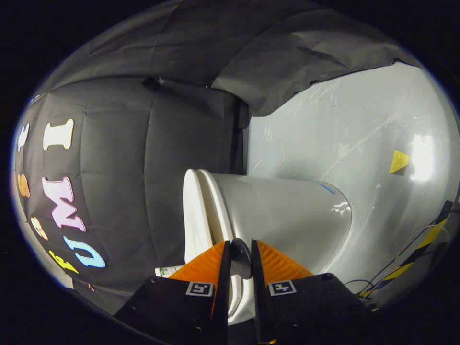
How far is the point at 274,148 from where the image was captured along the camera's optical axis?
0.534 m

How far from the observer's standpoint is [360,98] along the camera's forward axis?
190 mm

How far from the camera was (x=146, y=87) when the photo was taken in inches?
19.72

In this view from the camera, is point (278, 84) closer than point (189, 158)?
Yes

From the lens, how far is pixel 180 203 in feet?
2.318

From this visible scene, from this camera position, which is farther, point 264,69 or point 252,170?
point 252,170

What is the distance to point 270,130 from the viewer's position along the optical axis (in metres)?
0.559

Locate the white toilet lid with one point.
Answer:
(192, 215)

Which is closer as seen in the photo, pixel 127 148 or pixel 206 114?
pixel 127 148

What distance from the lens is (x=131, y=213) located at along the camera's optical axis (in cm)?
61.1

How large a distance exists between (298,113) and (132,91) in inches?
25.37

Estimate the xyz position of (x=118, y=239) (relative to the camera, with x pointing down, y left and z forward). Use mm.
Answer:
(401, 615, 611)

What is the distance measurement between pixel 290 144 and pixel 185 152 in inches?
16.89

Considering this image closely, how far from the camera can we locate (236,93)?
25.28 inches

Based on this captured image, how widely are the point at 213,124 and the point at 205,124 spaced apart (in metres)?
0.033

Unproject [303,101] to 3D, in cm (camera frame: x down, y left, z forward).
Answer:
(-23.3, -20.0, 36.4)

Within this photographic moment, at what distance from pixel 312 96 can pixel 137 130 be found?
2.045 feet

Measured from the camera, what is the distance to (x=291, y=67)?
0.357 metres
